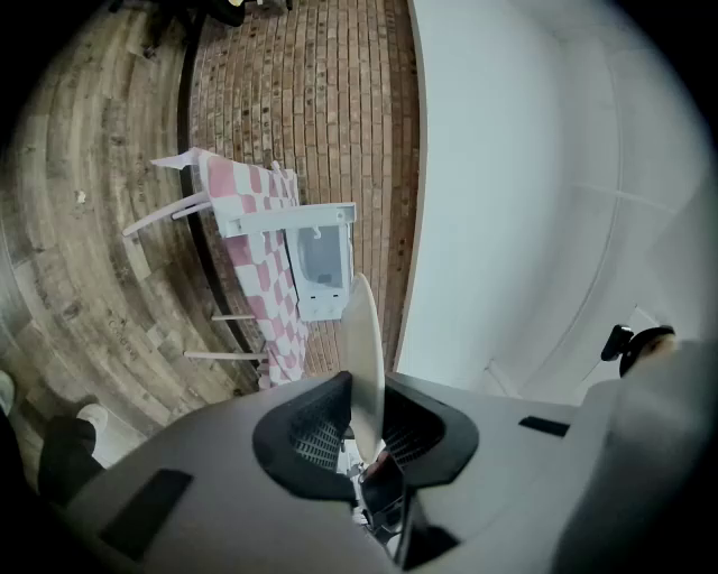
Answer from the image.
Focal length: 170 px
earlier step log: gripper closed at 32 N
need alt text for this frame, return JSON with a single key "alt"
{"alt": "Sideways fisheye view of a black gripper with a thin pale disc, facing a checkered table and a brick wall"}
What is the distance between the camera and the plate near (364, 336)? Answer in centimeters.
about 9.9 cm
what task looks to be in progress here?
Handling a plate-like disc near an open appliance
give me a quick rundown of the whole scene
A fisheye wrist or gripper view, rotated sideways, shows black fingers around a thin pale disc. Beyond it is a table with a pink and white checkered cloth and a white box-like appliance with its door open. There's a brick wall behind, wood-look flooring, and part of a person's leg and shoe at the edge.
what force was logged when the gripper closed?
The gripper closed at 32 N.
